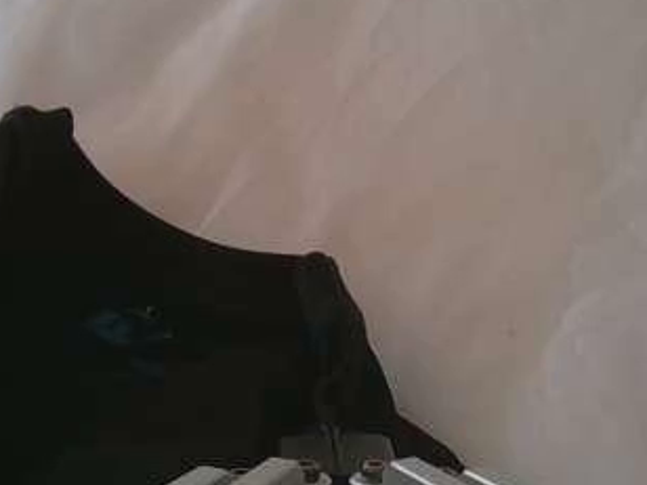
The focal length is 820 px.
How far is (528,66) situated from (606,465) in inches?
6.74

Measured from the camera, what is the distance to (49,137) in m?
0.288

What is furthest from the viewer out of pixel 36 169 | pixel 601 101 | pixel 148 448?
pixel 601 101

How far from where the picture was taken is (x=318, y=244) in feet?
1.024

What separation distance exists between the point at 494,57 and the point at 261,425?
19.2cm

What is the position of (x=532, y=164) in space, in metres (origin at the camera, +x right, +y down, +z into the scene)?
(0.079, -0.029, 0.316)

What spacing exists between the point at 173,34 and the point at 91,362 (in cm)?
18.4

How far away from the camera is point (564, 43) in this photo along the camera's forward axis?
0.352m

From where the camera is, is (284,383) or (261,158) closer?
(284,383)

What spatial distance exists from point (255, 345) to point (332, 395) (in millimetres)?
36

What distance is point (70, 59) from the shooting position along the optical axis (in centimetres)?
38.6

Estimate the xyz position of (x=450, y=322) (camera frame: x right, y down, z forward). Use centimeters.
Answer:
(4.3, 2.7, 28.4)

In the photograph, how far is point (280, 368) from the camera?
266 mm

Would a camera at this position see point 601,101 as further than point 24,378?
Yes

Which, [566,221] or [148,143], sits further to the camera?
[148,143]

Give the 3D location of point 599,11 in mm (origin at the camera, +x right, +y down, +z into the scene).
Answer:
(118, -99, 360)

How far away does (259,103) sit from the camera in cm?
35.9

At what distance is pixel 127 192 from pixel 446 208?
131 mm

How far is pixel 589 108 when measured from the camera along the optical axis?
328 millimetres

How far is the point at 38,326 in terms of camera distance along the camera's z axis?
0.262 metres

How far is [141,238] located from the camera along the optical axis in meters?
0.300

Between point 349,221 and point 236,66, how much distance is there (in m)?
0.105

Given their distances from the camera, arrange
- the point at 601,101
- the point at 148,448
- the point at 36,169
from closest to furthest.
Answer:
the point at 148,448 < the point at 36,169 < the point at 601,101
